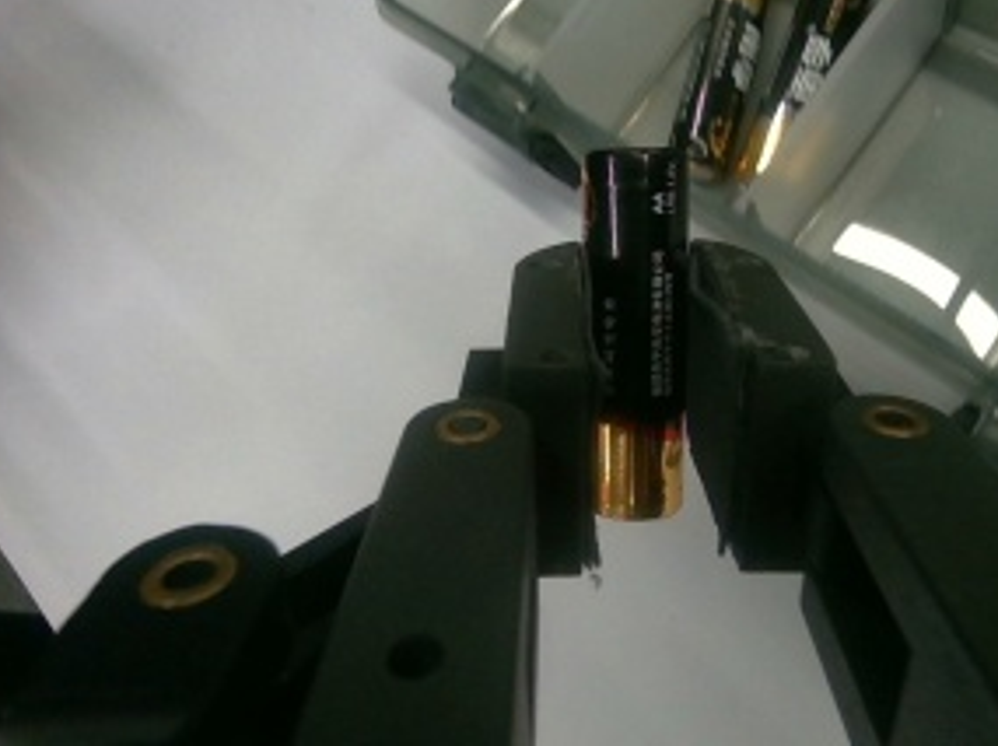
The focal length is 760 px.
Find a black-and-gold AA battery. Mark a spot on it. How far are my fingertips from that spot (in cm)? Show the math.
Where the fingertips would meet: at (639, 384), depth: about 11.2 cm
Black-and-gold AA battery: at (635, 176), depth: about 9.0 cm
Forward = object depth - fingertip depth = 9.0 - 11.2 = -2.2 cm
Right of the fingertips: about -0.2 cm
Down from the fingertips: about -2.6 cm
Total distance = sqrt(forward^2 + right^2 + down^2) = sqrt((-2.2)^2 + (-0.2)^2 + (-2.6)^2) = 3.4 cm
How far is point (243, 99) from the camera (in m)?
0.219
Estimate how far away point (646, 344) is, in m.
0.094
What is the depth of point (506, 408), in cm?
7.6
